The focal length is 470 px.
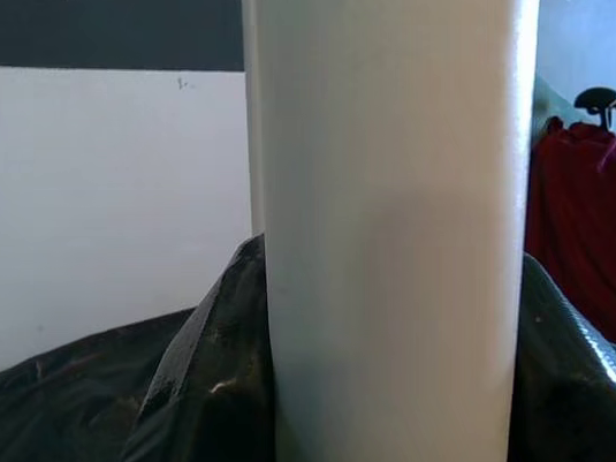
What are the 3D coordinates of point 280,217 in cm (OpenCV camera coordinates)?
(-0.4, -0.2, 6.1)

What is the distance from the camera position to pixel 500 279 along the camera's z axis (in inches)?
2.26

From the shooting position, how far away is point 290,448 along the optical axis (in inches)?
2.50

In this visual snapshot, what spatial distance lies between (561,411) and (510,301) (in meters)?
0.01

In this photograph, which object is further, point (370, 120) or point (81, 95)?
point (81, 95)

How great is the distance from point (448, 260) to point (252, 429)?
3.2cm

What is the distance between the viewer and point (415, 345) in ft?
0.18

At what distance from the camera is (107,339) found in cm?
59.3

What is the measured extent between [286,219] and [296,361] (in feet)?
0.06

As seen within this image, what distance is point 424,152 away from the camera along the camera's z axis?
0.05 m

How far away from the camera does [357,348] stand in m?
0.06

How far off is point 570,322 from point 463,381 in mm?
17

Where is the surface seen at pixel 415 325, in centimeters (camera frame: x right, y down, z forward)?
(1.3, 1.1, 5.5)

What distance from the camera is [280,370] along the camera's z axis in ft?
0.21

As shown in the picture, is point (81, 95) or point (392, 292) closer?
point (392, 292)

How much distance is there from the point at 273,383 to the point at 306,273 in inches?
0.67

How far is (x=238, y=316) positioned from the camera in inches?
2.56

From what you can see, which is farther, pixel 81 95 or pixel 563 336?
pixel 81 95

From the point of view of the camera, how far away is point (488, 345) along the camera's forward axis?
2.25 inches

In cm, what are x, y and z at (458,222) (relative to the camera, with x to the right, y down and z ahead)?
(1.8, -0.1, 5.5)

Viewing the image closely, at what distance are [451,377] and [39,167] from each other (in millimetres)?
619
